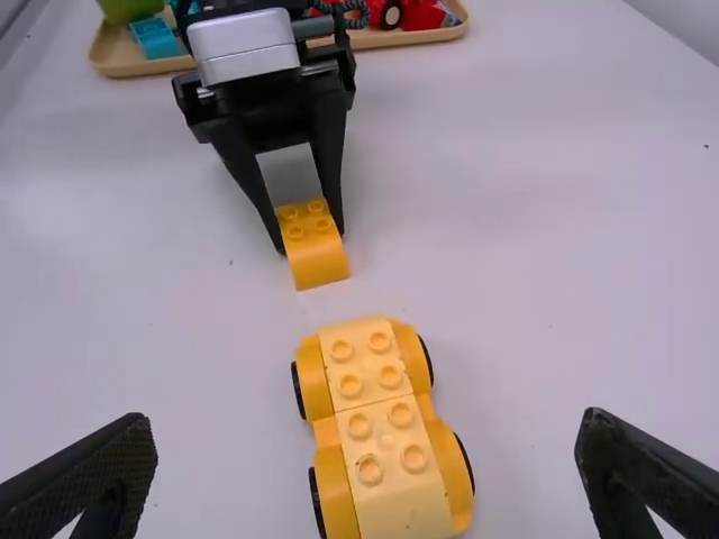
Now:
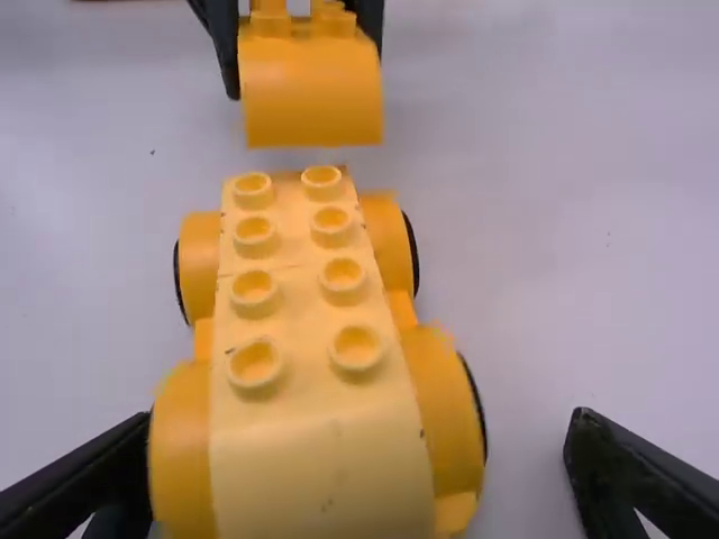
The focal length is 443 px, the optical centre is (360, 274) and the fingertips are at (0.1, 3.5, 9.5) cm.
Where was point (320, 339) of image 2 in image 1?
[395, 450]
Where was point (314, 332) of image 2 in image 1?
[392, 448]
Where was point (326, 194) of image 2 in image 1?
[382, 353]
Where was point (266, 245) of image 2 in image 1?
[358, 393]
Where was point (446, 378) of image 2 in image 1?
[453, 456]
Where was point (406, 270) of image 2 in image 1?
[426, 381]
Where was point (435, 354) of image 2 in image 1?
[447, 445]
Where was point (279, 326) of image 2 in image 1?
[373, 443]
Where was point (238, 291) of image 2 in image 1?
[352, 426]
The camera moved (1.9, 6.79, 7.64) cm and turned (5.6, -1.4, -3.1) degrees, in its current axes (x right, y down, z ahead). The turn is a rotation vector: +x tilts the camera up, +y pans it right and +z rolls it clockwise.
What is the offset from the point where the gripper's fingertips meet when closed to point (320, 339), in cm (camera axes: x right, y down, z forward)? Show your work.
In image 1: (395, 450)
Lens distortion: small
Without the rotation = (395, 450) rotated by (-5.6, 1.4, 3.1) degrees = (397, 505)
Parallax in y = 505 - 339 = 166 px
Pixels from centre = 505 - 274 = 231 px
Depth = (focal length × move down - pixels from centre × move ahead) / parallax = (443 × 6.79 - 231 × 7.64) / 166 = (3007.97 - 1764.84) / 166 = 1243.13 / 166 = 7.5 cm
Right of the camera = (x - centre x) × depth / focal length = (320 - 360) × 7.5 / 443 = -0.7 cm
Down from the camera = (y - centre y) × depth / focal length = (339 - 274) × 7.5 / 443 = 1.1 cm
Offset = (right, down, depth) - fingertips = (-0.7, 1.1, 7.5) - (0.1, 3.5, 9.5) = (-0.8, -2.4, -2.0) cm
Would closing now pinch that exact spot? no
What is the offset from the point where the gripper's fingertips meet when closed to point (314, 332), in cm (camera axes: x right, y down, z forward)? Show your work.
In image 1: (392, 448)
Lens distortion: small
Without the rotation = (392, 448) rotated by (-5.6, 1.4, 3.1) degrees = (393, 502)
Parallax in y = 502 - 332 = 170 px
Pixels from centre = 502 - 274 = 228 px
Depth = (focal length × move down - pixels from centre × move ahead) / parallax = (443 × 6.79 - 228 × 7.64) / 170 = (3007.97 - 1741.92) / 170 = 1266.05 / 170 = 7.4 cm
Right of the camera = (x - centre x) × depth / focal length = (314 - 360) × 7.4 / 443 = -0.8 cm
Down from the camera = (y - centre y) × depth / focal length = (332 - 274) × 7.4 / 443 = 1.0 cm
Offset = (right, down, depth) - fingertips = (-0.8, 1.0, 7.4) - (0.1, 3.5, 9.5) = (-0.9, -2.5, -2.1) cm
Would closing now pinch that exact spot? no
